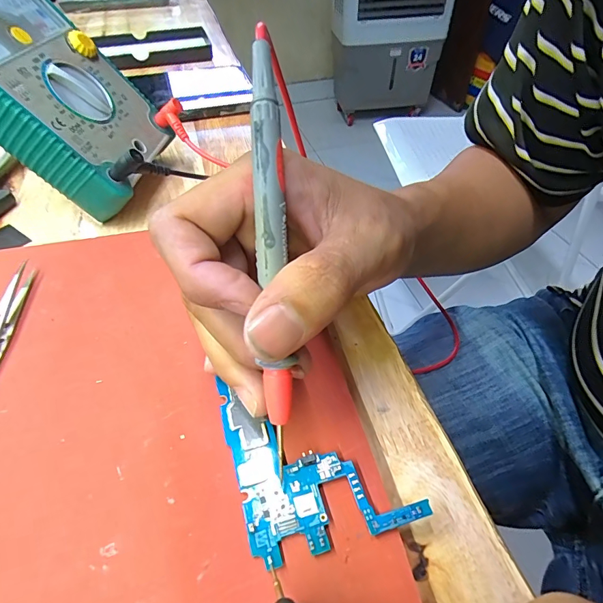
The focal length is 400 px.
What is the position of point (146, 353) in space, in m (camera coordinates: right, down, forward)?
(-0.073, 0.024, 0.187)

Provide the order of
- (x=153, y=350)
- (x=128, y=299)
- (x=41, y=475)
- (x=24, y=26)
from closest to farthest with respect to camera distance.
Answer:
(x=41, y=475) → (x=153, y=350) → (x=128, y=299) → (x=24, y=26)

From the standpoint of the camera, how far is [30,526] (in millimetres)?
137

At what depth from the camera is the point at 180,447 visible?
0.155 meters

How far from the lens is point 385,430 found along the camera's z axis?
0.168m

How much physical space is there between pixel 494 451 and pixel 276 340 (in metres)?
0.292

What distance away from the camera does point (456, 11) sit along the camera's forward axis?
1.771 metres

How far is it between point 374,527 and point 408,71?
7.084ft

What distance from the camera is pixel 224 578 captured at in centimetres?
12.6

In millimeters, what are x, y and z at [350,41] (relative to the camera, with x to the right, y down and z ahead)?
(219, -1164, 1777)

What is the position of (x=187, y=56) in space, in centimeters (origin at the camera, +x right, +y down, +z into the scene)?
(-14.8, -31.8, 51.2)

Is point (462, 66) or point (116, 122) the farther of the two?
point (462, 66)

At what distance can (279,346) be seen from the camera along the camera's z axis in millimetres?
118

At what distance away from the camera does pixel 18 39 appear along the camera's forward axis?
0.229 meters

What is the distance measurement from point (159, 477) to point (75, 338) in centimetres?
8.8

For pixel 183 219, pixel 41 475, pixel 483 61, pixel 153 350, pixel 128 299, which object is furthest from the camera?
pixel 483 61

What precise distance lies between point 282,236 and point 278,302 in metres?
0.025

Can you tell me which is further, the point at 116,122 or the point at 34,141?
the point at 116,122

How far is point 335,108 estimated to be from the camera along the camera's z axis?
224.9 centimetres

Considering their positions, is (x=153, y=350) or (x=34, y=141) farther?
(x=34, y=141)

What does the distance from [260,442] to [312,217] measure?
88mm

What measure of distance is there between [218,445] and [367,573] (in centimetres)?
6.7

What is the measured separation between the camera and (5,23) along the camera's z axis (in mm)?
225
